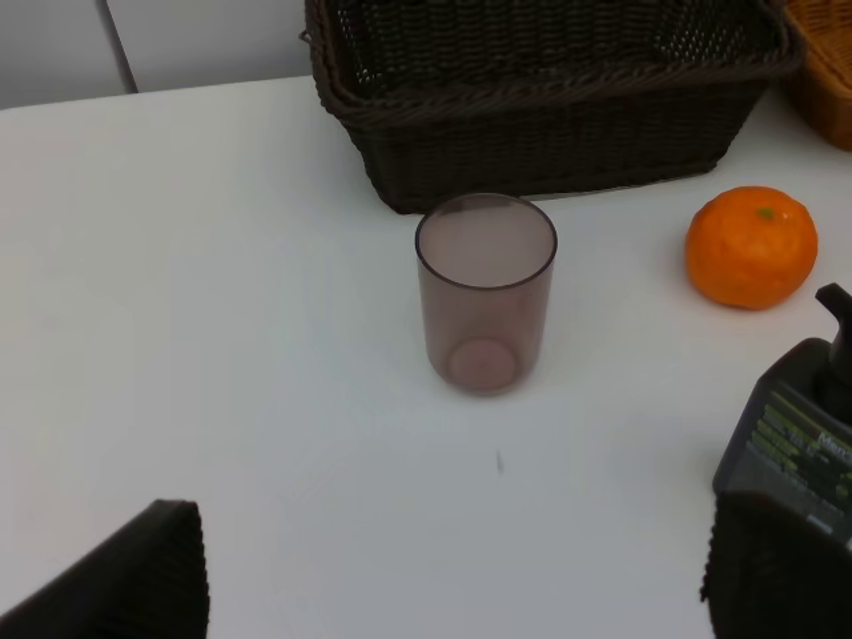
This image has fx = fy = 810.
- length the pinkish cup please
A) 0.23 m
B) 0.11 m
C) 0.05 m
- B) 0.11 m
- How wide is the pinkish cup, for grasping purposes?
A) 0.06 m
B) 0.12 m
- A) 0.06 m
